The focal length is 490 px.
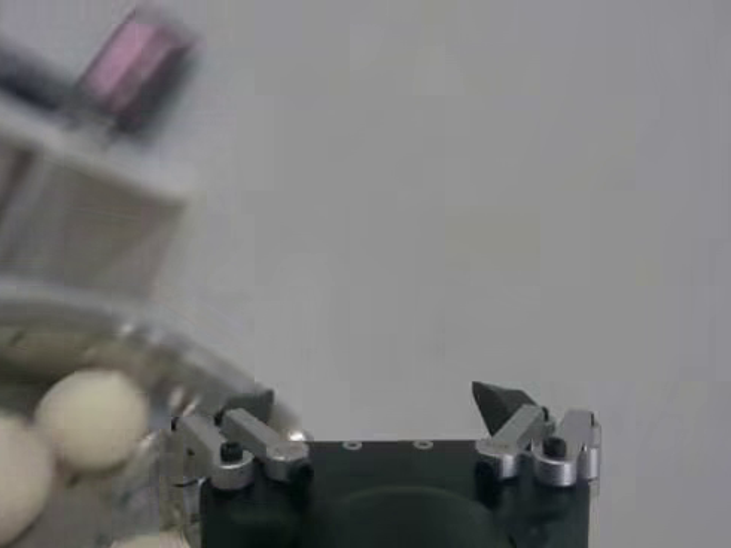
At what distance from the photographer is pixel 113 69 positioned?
1.135 m

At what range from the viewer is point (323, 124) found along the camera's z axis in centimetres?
79.5

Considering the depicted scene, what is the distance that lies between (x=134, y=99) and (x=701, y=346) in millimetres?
1100

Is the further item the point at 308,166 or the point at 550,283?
the point at 308,166

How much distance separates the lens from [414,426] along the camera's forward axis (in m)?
0.571

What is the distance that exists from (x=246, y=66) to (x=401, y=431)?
748 millimetres

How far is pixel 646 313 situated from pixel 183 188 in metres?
0.804

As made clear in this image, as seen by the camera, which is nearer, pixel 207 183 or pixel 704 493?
pixel 704 493

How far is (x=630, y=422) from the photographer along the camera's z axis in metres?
0.456

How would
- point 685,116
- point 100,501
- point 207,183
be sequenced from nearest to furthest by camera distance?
point 100,501 → point 685,116 → point 207,183

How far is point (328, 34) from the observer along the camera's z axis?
0.852 m

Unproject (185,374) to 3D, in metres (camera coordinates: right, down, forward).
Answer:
(-0.150, 0.083, 0.401)

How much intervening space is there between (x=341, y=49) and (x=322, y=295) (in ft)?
1.397

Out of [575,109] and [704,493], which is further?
[575,109]

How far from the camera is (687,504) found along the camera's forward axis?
1.356 feet

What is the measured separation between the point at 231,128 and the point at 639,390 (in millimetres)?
783

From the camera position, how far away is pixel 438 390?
56.9 cm

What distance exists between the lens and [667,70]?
1.718 ft

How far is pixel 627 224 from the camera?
50.9 cm

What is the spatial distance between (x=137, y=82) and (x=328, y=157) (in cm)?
58.5

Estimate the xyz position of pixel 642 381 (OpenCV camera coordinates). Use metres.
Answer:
(0.259, 0.101, 0.461)

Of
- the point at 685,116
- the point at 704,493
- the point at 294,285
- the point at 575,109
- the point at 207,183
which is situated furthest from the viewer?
the point at 207,183

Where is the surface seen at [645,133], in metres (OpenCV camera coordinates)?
(0.293, -0.147, 0.520)
